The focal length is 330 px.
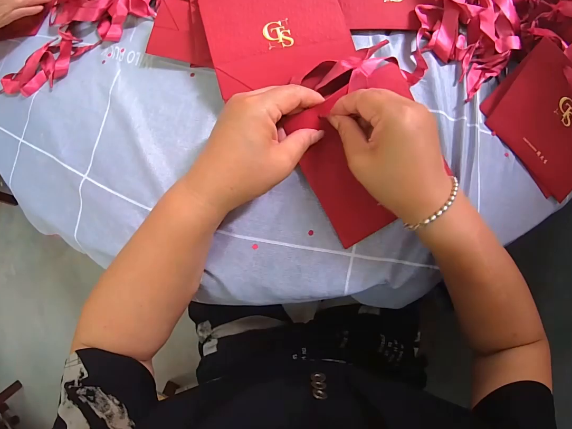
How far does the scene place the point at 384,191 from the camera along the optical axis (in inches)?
9.39

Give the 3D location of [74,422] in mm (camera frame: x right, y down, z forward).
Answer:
(-166, 166, 178)

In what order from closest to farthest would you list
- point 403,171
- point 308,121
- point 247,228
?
point 403,171 < point 308,121 < point 247,228

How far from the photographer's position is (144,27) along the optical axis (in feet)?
1.134

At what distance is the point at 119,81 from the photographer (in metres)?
0.334

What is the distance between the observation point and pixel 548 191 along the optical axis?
30.3cm

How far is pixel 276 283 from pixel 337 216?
0.279 feet

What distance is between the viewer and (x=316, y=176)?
1.006ft

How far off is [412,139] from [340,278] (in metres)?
0.152

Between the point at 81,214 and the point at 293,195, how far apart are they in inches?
9.48

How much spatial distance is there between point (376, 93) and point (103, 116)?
30.4cm

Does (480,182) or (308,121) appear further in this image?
(480,182)

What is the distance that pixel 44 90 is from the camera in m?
0.344

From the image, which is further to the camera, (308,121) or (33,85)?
(33,85)

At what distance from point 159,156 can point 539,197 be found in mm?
444

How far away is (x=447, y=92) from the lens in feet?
1.060

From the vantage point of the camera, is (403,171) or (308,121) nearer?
(403,171)

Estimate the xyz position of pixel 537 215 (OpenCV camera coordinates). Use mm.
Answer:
(306, -3, 305)

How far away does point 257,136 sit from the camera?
0.230 meters

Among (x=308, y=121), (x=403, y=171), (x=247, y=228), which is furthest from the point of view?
(x=247, y=228)

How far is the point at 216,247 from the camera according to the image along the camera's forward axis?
307mm

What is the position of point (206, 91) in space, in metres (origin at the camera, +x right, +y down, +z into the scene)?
(-0.085, -0.136, 0.332)

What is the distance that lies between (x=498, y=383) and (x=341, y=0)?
0.425 metres
